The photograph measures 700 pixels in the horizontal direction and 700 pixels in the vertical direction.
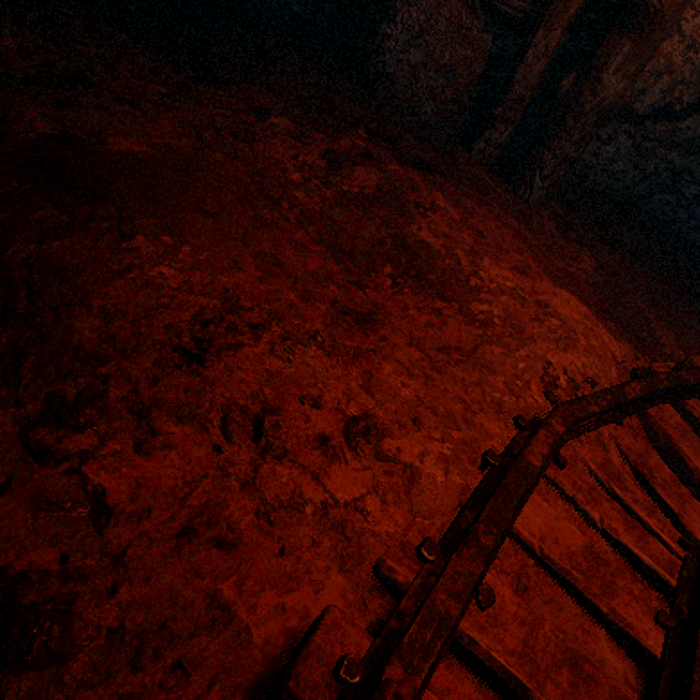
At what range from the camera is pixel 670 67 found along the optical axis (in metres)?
4.41

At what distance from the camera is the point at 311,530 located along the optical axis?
1.47 meters

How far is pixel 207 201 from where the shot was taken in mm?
2157

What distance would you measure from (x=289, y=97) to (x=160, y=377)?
8.11ft

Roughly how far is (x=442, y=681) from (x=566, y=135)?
3.53 metres

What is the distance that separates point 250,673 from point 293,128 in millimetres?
2609

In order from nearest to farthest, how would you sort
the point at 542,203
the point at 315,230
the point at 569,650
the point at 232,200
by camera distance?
the point at 569,650 < the point at 232,200 < the point at 315,230 < the point at 542,203

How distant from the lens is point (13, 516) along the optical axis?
1.24 metres

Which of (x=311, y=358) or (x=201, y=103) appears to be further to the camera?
(x=201, y=103)

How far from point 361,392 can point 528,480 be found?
1.94ft

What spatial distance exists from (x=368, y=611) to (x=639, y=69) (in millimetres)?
3673

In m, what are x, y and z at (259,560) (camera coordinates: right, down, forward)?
(-0.23, 0.53, 1.39)

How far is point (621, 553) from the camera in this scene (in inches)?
75.2

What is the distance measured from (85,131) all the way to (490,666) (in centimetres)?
224

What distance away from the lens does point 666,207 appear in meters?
5.23

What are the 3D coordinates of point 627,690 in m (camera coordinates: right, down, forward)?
(0.81, 0.99, 1.55)

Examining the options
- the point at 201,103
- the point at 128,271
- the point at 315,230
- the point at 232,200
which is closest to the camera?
the point at 128,271

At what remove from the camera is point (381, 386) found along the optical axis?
1840 mm

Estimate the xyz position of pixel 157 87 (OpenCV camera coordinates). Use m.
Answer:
(-0.89, -1.20, 2.85)

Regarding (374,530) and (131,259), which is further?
(131,259)

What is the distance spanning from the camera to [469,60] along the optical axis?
406 cm

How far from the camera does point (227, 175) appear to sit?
7.72ft

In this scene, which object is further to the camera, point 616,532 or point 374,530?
point 616,532
